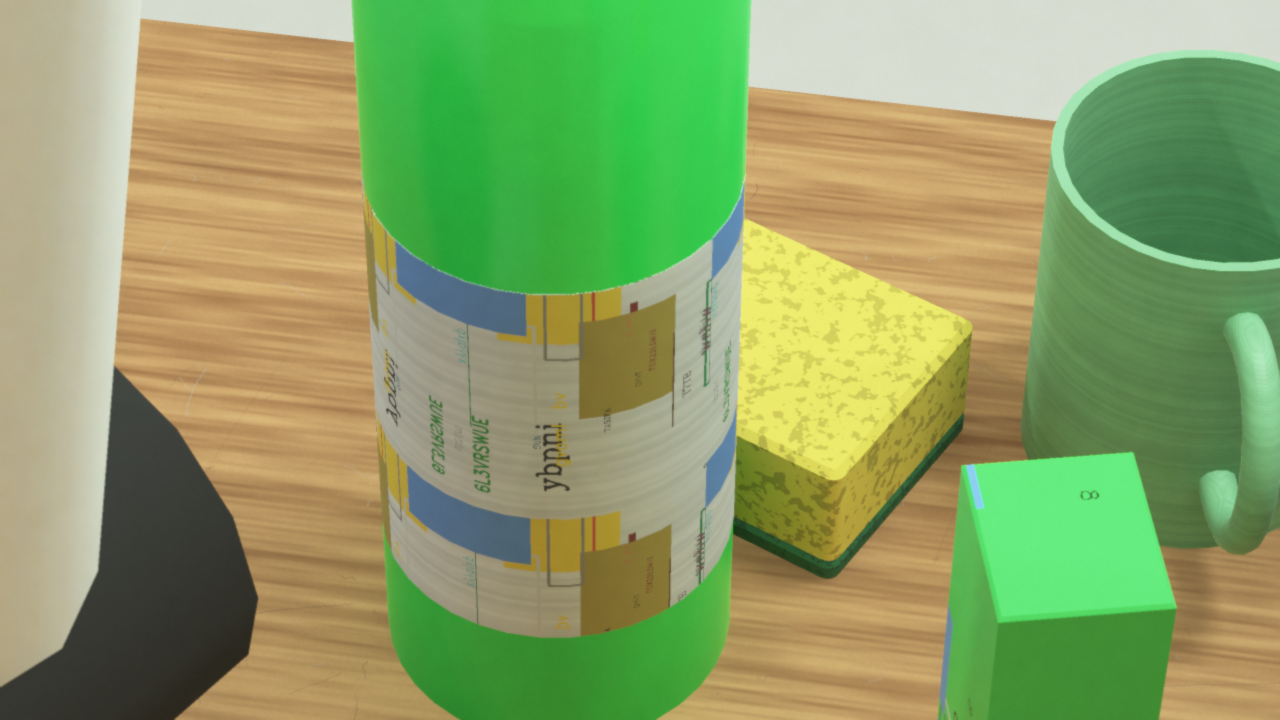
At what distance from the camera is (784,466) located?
974 mm

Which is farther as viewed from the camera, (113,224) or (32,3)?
(113,224)

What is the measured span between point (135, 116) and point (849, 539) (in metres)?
0.27

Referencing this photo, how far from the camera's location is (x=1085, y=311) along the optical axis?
0.96 m

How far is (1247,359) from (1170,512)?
0.247ft

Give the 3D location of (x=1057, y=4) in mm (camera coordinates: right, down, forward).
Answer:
(283, -241, 2595)

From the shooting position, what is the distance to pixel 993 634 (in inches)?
29.79

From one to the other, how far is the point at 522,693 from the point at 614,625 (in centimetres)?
3.3

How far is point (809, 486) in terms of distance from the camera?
3.191 ft

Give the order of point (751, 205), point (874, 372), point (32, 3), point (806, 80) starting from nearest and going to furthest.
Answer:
1. point (32, 3)
2. point (874, 372)
3. point (751, 205)
4. point (806, 80)

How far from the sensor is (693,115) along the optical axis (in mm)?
825

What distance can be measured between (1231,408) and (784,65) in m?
1.60

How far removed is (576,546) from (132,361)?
19.6 centimetres

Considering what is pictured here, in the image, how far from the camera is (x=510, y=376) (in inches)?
34.04

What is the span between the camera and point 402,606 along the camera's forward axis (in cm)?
95.3

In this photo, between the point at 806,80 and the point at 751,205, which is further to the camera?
the point at 806,80

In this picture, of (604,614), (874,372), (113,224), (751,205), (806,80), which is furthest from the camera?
(806,80)

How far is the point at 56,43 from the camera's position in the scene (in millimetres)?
609

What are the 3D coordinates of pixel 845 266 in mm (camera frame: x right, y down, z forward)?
(55, -25, 1019)

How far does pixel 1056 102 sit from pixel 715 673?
5.226ft

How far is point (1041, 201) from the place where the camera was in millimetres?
1098

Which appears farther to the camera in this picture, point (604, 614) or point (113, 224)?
point (604, 614)

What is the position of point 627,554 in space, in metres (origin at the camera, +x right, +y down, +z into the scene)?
(-0.003, 0.046, 0.910)
